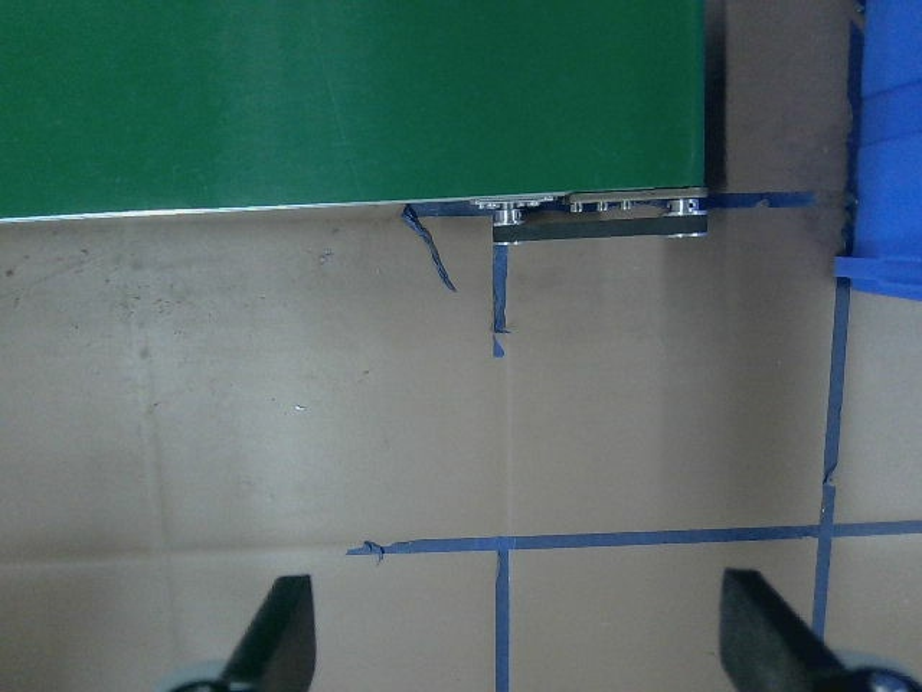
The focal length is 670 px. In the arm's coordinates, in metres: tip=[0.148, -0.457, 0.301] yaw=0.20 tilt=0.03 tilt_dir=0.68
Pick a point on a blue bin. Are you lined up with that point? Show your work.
Blue bin: pixel (885, 263)
Going straight down, the gripper lands at: (470, 386)
Gap right in the image ≈ 0.253 m
Gap up in the image ≈ 0.078 m
Image right, in the arm's axes = (cos(yaw), sin(yaw)) = (cos(0.20), sin(0.20)) = (0.980, 0.199)
Image up, in the arm's axes = (-sin(yaw), cos(yaw)) = (-0.199, 0.980)
Move = gap right × image right + gap up × image up = 0.253 × (0.980, 0.199) + 0.078 × (-0.199, 0.980) = (0.232, 0.127) m
New position = tip + move = (0.148, -0.457) + (0.232, 0.127) = (0.380, -0.330) m
Distance to move = √(0.232² + 0.127²) = 0.264 m
Lined up (within 0.02 m)? 0.264 ≥ 0.02, so no
